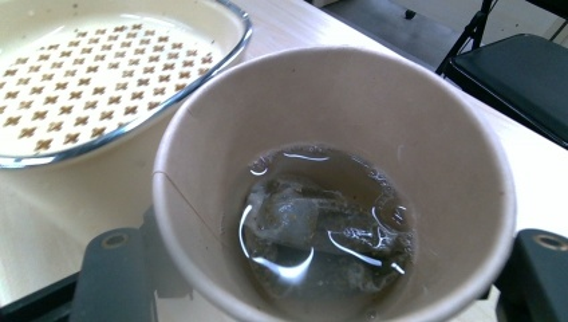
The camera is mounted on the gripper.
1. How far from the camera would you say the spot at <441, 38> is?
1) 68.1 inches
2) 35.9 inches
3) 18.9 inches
1)
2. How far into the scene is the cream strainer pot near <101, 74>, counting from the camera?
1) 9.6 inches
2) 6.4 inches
2)
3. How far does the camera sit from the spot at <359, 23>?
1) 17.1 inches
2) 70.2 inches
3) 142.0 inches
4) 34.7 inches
2)
